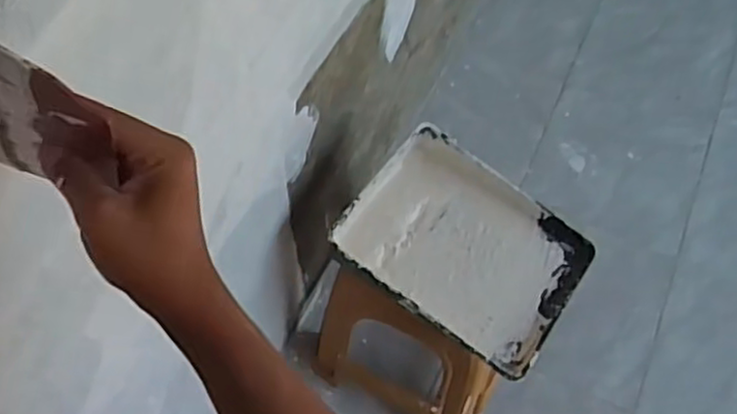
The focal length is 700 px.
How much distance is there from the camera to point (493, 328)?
1026 millimetres

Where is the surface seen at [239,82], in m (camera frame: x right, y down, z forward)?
(-0.138, -0.133, 0.746)

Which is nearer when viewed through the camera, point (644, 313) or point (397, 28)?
point (397, 28)

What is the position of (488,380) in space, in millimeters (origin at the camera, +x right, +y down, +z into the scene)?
(222, 320, 1283)

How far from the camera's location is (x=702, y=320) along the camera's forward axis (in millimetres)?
1462

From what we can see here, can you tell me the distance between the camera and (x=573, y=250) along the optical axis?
3.577ft

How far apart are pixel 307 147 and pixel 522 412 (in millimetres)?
724

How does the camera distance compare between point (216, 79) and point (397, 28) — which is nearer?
point (216, 79)

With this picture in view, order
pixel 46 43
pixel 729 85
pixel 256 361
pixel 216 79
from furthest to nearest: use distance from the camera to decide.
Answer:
pixel 729 85, pixel 216 79, pixel 46 43, pixel 256 361

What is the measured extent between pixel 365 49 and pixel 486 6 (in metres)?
0.934

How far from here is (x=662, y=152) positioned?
5.585 ft

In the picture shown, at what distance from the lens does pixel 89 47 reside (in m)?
0.489

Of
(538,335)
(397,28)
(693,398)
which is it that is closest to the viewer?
(538,335)

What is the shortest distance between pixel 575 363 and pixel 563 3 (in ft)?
3.376

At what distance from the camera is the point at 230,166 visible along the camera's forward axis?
0.814 m

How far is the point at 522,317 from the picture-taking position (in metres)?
1.046

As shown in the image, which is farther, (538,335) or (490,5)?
(490,5)

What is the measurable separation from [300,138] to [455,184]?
0.286 metres

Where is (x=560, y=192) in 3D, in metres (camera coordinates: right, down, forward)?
(0.458, -0.036, 1.662)

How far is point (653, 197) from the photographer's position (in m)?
1.670

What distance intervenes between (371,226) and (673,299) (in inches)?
31.16

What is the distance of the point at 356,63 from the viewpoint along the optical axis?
1101 mm

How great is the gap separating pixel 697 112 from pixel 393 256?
107.9cm
